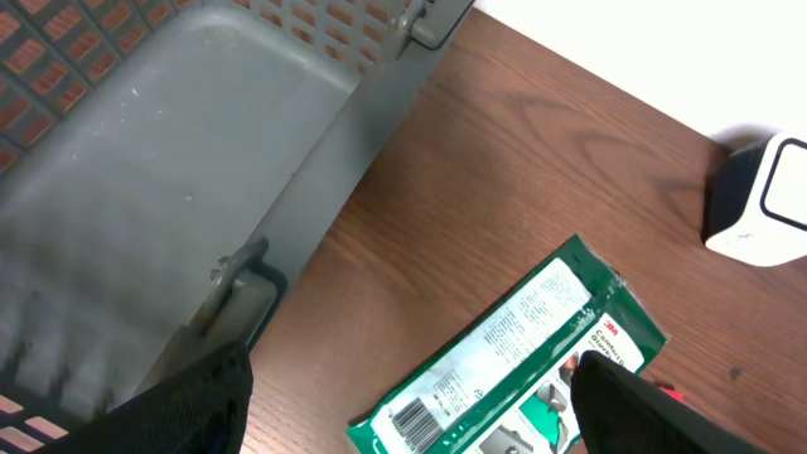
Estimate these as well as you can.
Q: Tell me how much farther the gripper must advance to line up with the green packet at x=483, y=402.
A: Roughly 18.1 cm ahead of the tips.
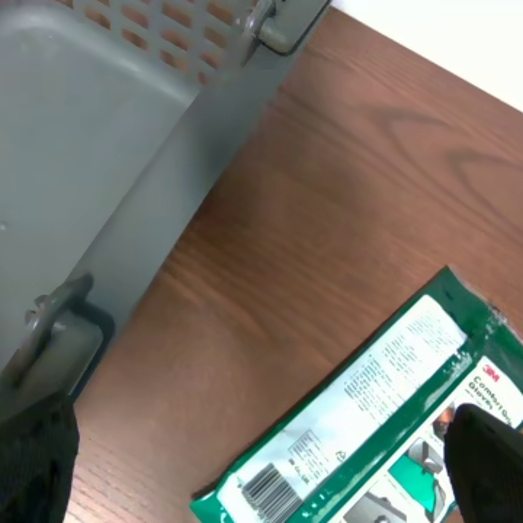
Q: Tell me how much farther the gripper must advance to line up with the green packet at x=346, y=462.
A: Roughly 18.3 cm ahead of the tips.
